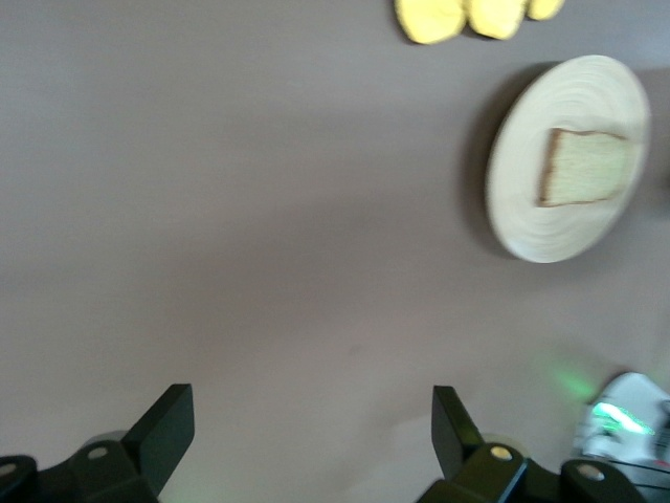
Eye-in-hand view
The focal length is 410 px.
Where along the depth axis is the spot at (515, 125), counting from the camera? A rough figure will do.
56 cm
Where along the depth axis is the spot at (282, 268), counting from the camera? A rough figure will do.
52 cm
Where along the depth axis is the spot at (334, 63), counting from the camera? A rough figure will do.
47 cm
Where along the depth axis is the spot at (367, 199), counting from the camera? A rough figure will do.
54 cm
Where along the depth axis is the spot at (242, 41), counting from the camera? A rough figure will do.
42 cm
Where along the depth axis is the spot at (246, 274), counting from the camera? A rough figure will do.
51 cm
